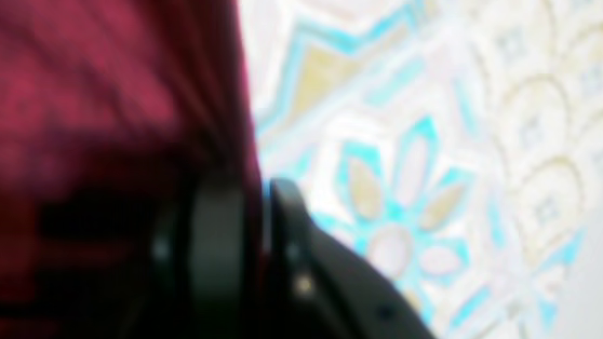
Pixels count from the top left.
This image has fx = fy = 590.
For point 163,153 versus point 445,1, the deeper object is point 445,1.
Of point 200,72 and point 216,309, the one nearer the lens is point 216,309.
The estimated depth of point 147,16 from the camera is 110 mm.
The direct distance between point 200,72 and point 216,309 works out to 48 mm.
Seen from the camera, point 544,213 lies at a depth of 205 mm.
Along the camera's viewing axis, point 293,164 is 149 mm out.
